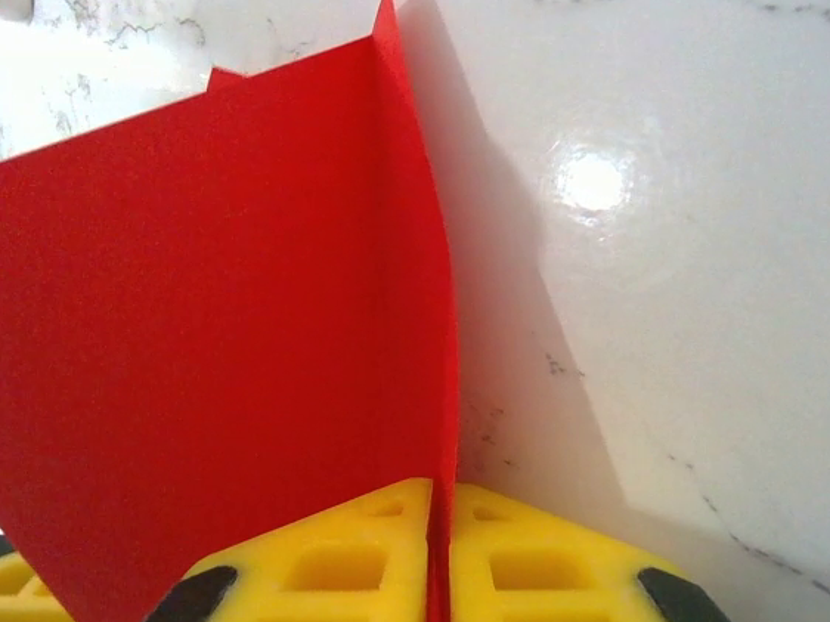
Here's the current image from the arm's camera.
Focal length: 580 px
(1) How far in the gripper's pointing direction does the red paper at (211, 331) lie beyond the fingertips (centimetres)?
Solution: 1.4 cm
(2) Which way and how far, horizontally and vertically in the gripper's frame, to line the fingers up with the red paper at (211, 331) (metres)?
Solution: 0.038 m to the left, 0.025 m up
